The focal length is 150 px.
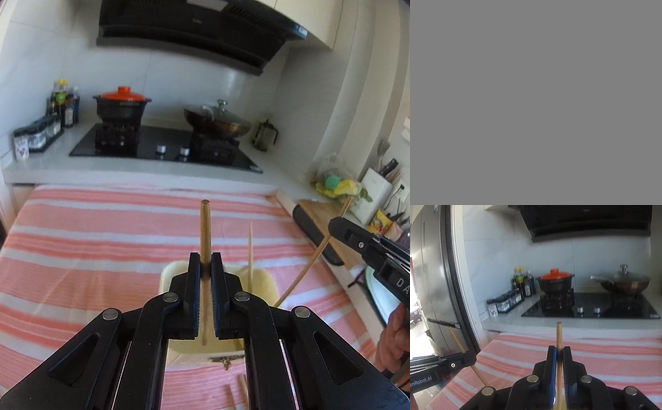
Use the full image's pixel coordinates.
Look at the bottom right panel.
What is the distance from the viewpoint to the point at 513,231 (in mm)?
1130

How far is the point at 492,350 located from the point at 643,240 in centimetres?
119.5

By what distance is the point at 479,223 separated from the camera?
78.4cm

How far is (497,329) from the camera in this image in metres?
0.82

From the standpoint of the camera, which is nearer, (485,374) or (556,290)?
(485,374)

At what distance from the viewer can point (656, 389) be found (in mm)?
261

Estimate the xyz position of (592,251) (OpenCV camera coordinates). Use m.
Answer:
(0.405, -0.423, 0.971)

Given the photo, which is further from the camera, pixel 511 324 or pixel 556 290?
pixel 556 290

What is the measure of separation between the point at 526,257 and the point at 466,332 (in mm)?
766

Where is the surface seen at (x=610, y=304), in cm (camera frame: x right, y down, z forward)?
(42.5, -2.1, 76.4)

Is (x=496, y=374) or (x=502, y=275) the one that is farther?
(x=502, y=275)

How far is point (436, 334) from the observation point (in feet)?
4.00

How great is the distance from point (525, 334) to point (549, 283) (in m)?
0.32

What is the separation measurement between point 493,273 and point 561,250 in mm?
544

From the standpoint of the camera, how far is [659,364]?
34.1cm

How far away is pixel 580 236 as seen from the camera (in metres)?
0.96

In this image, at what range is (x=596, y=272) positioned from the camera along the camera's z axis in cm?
101.1

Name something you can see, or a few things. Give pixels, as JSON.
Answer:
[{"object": "fridge", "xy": [430, 289]}, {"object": "chopstick", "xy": [558, 336]}]
